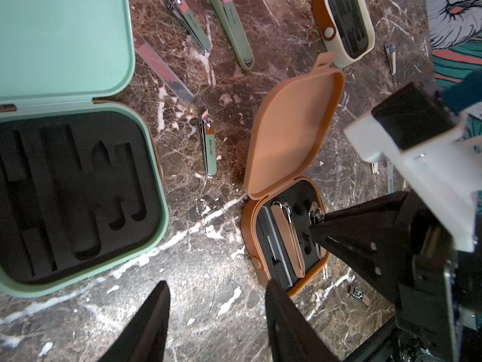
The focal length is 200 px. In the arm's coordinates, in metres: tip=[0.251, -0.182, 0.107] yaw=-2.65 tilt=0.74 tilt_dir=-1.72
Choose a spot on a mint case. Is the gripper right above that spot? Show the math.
Mint case: pixel (164, 213)
Spot straight below the gripper: (164, 248)
Gap right in the picture ≈ -0.006 m
Gap up in the picture ≈ 0.029 m
Picture right, in the arm's axes = (cos(yaw), sin(yaw)) = (cos(-2.65), sin(-2.65)) = (-0.882, -0.472)
Picture up, in the arm's axes = (-sin(yaw), cos(yaw)) = (0.472, -0.882)
Move = gap right · picture right + gap up · picture up = -0.006 · (-0.882, -0.472) + 0.029 · (0.472, -0.882) = (0.019, -0.023) m
Goal = tip + move = (0.251, -0.182) + (0.019, -0.023) = (0.270, -0.205) m
Length of the move = √(0.019² + (-0.023)²) = 0.030 m
Lined up (within 0.02 m)? 0.030 ≥ 0.02, so no
